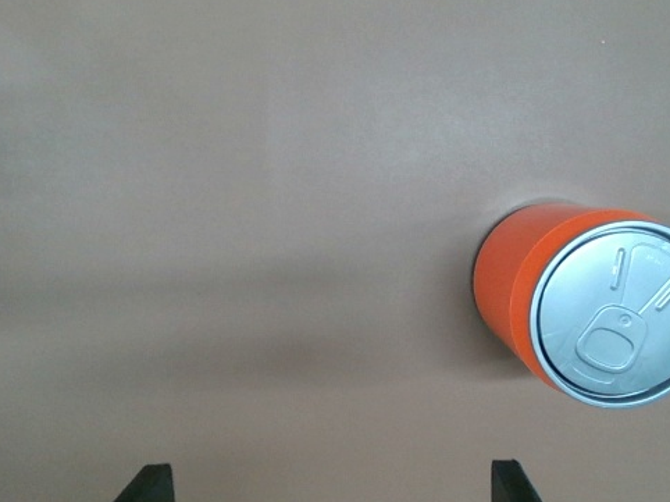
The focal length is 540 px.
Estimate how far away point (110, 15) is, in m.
0.605
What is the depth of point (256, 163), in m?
0.634
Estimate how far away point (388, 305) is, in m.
0.663
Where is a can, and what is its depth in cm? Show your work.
Position in the image: (602, 298)
Endpoints: (551, 386), (638, 213)
Size in pixels = sqrt((638 - 551)^2 + (386 - 213)^2) = 194 px
Physical size ≈ 16.6 cm
Depth = focal length * physical size / size in pixels = 540 * 16.6 / 194 = 46.2 cm
